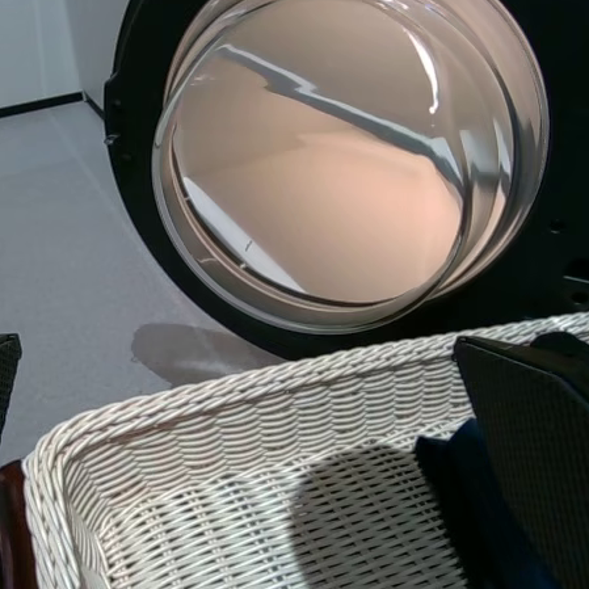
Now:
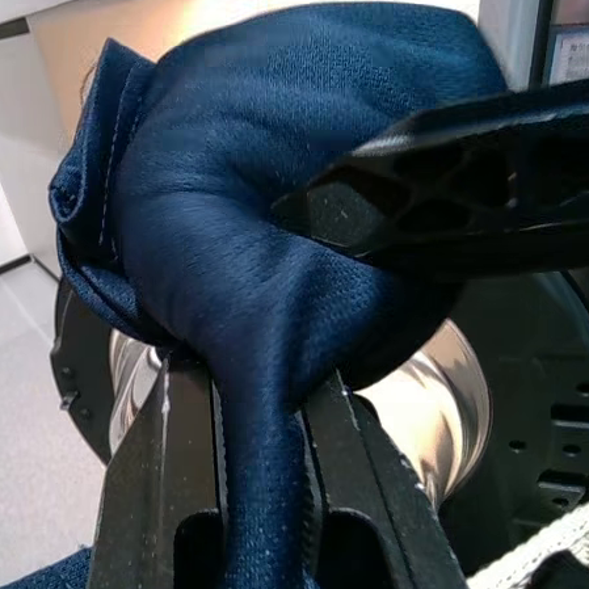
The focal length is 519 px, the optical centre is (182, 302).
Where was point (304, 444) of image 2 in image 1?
on the gripper
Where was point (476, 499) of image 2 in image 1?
[495, 288]
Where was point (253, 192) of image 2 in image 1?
out of view
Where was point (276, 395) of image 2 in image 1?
moved
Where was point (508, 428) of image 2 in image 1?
[554, 201]
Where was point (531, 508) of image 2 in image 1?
[548, 302]
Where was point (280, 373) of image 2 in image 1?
moved
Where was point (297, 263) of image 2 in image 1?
out of view
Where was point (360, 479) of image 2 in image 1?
on the gripper
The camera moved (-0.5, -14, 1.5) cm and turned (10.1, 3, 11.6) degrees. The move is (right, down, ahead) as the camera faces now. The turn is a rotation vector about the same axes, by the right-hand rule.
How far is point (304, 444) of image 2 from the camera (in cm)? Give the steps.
Match in image 1: it moves with the camera, so can't triangulate
Estimated depth ≈ 8.2 cm
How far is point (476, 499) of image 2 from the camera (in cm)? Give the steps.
Match in image 1: (495, 288)
Lens distortion: small
Corrected for the turn = (495, 288) rotated by (-10.1, -3, -11.6) degrees = (459, 320)
Shift in y = 320 − 499 = -179 px
Pixels from centre = 320 − 302 = 18 px
Depth = (focal length × move down − pixels from centre × move ahead) / shift = (519 × (-14) − 18 × 1.5) / (-179) = (-7266 − 27) / (-179) = -7293 / (-179) = 40.7 cm
